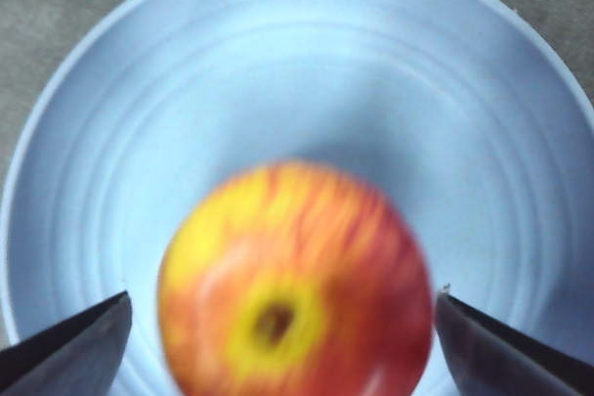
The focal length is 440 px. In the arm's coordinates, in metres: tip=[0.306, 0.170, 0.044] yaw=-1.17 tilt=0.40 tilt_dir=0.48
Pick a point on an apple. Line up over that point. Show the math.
Apple: pixel (295, 300)
Spot straight below the gripper: (288, 303)
Error right in the image: about 0.002 m
Error up in the image: about 0.006 m
Image right, in the arm's axes = (cos(yaw), sin(yaw)) = (cos(-1.17), sin(-1.17)) = (0.390, -0.921)
Image up, in the arm's axes = (-sin(yaw), cos(yaw)) = (0.921, 0.390)
Move = error right * image right + error up * image up = 0.002 * (0.390, -0.921) + 0.006 * (0.921, 0.390) = (0.006, 0.000) m
New position = tip + move = (0.306, 0.170) + (0.006, 0.000) = (0.312, 0.170) m
Length of the move = sqrt(0.006^2 + 0.000^2) = 0.006 m
Lined up to begin with (within 0.02 m)? 0.006 < 0.02, so yes
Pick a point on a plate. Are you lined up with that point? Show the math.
Plate: pixel (291, 73)
Spot straight below the gripper: (288, 303)
Error right in the image: about -0.001 m
Error up in the image: about 0.080 m
Image right, in the arm's axes = (cos(yaw), sin(yaw)) = (cos(-1.17), sin(-1.17)) = (0.390, -0.921)
Image up, in the arm's axes = (-sin(yaw), cos(yaw)) = (0.921, 0.390)
Move = error right * image right + error up * image up = -0.001 * (0.390, -0.921) + 0.080 * (0.921, 0.390) = (0.073, 0.032) m
New position = tip + move = (0.306, 0.170) + (0.073, 0.032) = (0.379, 0.202) m
Length of the move = sqrt(0.073^2 + 0.032^2) = 0.080 m
Lined up (within 0.02 m)? 0.080 >= 0.02, so no
